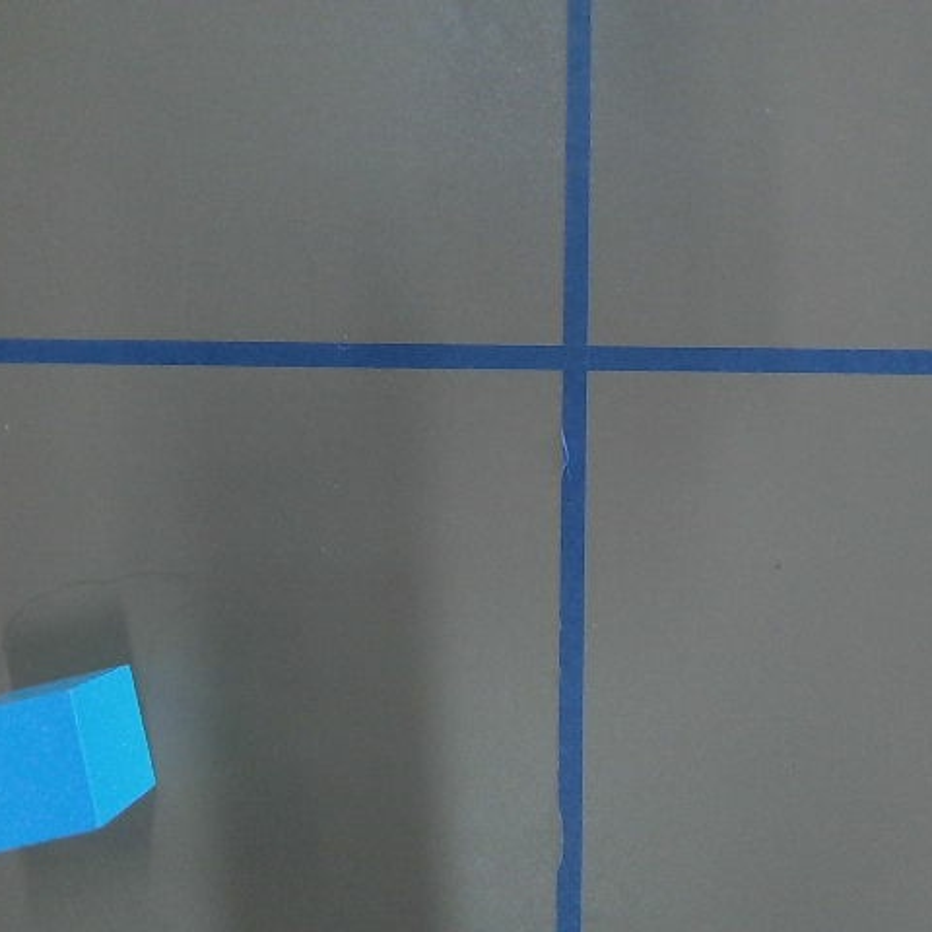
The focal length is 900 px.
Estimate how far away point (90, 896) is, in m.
0.357
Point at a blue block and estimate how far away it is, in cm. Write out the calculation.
Position in the image: (45, 762)
Edge pixels: (31, 689), (65, 836)
Size in the image = sqrt((65 - 31)**2 + (836 - 689)**2) = 151 px
Physical size ~ 5.2 cm
Distance from the camera = focal length * physical size / size in the image = 900 * 5.2 / 151 = 31.0 cm
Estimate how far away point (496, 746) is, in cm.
35.7
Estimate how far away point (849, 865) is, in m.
0.359
